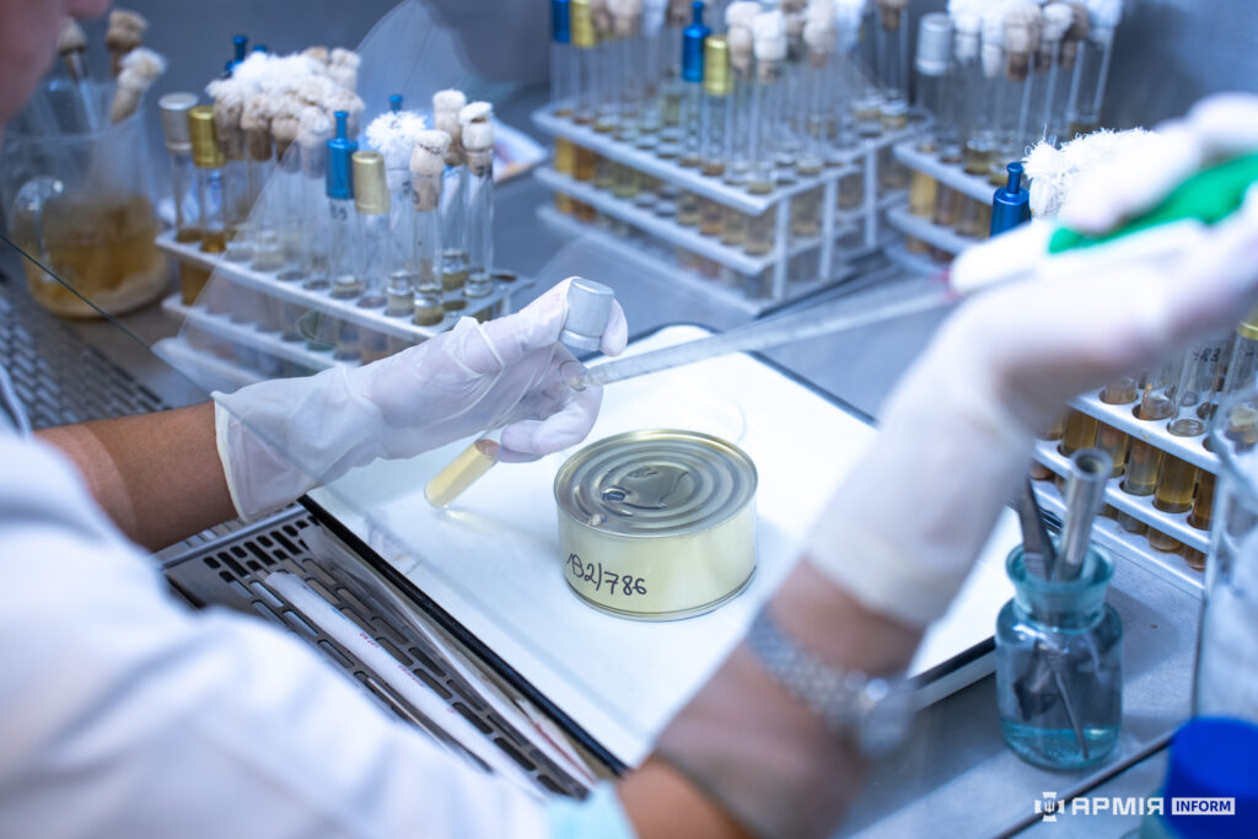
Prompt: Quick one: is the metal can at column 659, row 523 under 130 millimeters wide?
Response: yes

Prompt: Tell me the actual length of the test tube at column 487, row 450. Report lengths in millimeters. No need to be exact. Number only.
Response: 147

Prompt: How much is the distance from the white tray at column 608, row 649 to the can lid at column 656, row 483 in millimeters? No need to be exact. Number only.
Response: 93

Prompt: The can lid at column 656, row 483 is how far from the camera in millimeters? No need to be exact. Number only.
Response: 909

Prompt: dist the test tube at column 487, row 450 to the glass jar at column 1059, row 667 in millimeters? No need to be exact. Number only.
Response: 319

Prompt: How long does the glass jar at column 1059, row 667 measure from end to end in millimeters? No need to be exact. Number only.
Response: 103

